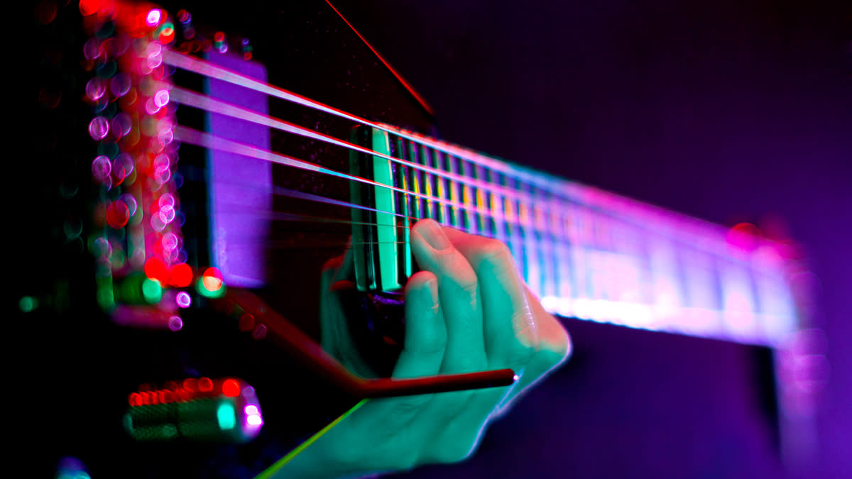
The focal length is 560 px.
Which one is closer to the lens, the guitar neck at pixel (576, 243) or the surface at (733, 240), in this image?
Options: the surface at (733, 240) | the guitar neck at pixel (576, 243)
the guitar neck at pixel (576, 243)
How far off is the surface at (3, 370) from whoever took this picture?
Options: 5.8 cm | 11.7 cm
11.7 cm
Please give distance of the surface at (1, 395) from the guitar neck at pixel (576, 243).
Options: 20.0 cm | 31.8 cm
31.8 cm
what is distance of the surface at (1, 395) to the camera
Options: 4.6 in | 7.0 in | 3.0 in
4.6 in
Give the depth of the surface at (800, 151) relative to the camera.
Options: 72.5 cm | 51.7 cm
51.7 cm
